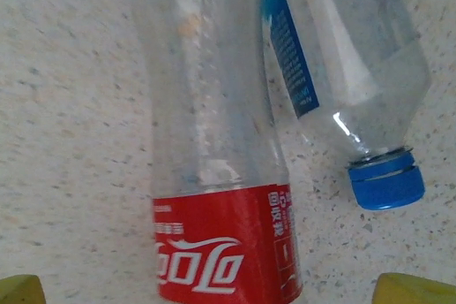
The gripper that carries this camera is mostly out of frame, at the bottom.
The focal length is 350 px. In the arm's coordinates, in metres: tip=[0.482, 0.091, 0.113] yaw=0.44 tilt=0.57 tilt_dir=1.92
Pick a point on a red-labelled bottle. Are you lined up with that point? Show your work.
Red-labelled bottle: at (219, 213)
Spot straight below the gripper: (200, 264)
Offset right in the image ≈ 0.007 m
Offset up in the image ≈ 0.020 m
Image right, in the arm's axes = (cos(yaw), sin(yaw)) = (cos(0.44), sin(0.44)) = (0.905, 0.426)
Image up, in the arm's axes = (-sin(yaw), cos(yaw)) = (-0.426, 0.905)
Move = offset right × image right + offset up × image up = 0.007 × (0.905, 0.426) + 0.020 × (-0.426, 0.905) = (-0.002, 0.021) m
Goal = tip + move = (0.482, 0.091) + (-0.002, 0.021) = (0.480, 0.112) m
Length of the move = √((-0.002)² + 0.021²) = 0.021 m
Lined up (within 0.02 m)? 0.021 ≥ 0.02, so no
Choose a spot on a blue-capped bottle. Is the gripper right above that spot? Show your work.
Blue-capped bottle: at (333, 63)
Spot straight below the gripper: (200, 264)
Offset right in the image ≈ 0.058 m
Offset up in the image ≈ 0.082 m
Image right, in the arm's axes = (cos(yaw), sin(yaw)) = (cos(0.44), sin(0.44)) = (0.905, 0.426)
Image up, in the arm's axes = (-sin(yaw), cos(yaw)) = (-0.426, 0.905)
Move = offset right × image right + offset up × image up = 0.058 × (0.905, 0.426) + 0.082 × (-0.426, 0.905) = (0.018, 0.099) m
Goal = tip + move = (0.482, 0.091) + (0.018, 0.099) = (0.500, 0.190) m
Length of the move = √(0.018² + 0.099²) = 0.101 m
Lined up (within 0.02 m)? 0.101 ≥ 0.02, so no
